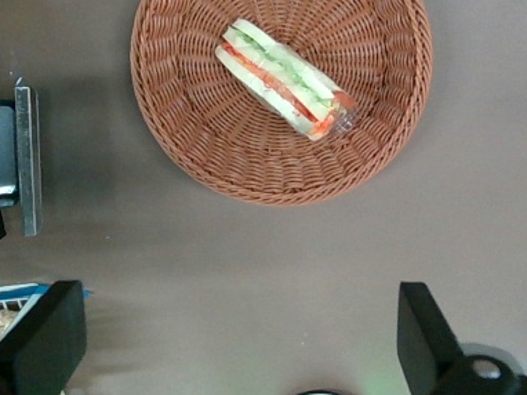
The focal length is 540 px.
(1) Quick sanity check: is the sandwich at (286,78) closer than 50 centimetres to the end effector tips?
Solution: yes
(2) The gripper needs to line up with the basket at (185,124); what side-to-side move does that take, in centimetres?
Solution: 9.1 to the left
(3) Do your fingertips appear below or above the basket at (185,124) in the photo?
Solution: below
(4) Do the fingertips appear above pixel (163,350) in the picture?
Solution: yes
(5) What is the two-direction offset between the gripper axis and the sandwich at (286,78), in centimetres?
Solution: 1.5 to the right, then 3.5 up
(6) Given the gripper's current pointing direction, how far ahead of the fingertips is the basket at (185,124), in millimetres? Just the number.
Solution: 407
